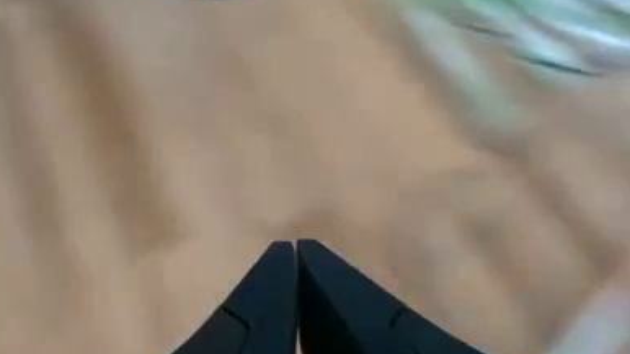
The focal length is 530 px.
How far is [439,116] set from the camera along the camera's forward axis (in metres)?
0.323

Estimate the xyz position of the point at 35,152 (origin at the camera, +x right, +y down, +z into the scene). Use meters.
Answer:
(-0.181, -0.016, 0.323)

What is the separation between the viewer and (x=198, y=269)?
0.963ft

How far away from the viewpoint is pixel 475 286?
287 mm

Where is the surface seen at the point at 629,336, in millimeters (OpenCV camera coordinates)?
(148, 76, 271)

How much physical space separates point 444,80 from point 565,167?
8.2cm

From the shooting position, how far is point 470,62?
32.9 cm

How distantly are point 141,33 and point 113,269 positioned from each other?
0.537ft

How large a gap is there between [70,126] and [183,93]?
0.077m

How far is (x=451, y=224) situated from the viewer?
300 millimetres

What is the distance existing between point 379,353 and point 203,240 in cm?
24.8

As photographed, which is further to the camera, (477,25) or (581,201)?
(477,25)

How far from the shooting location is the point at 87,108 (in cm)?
33.3

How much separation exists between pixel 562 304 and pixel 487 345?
0.143 ft

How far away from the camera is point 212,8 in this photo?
358mm

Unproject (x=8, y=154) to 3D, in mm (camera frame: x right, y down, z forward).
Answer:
(-199, -15, 323)

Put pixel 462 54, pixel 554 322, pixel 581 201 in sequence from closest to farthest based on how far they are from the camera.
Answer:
pixel 554 322, pixel 581 201, pixel 462 54

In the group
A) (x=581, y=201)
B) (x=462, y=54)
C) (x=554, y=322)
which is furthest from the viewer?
(x=462, y=54)

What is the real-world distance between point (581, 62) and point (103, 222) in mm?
294

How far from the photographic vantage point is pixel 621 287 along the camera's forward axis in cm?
28.4

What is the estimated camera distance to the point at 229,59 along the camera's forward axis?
1.124ft

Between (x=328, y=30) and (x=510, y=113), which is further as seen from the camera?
(x=328, y=30)

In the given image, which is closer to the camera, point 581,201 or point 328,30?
point 581,201
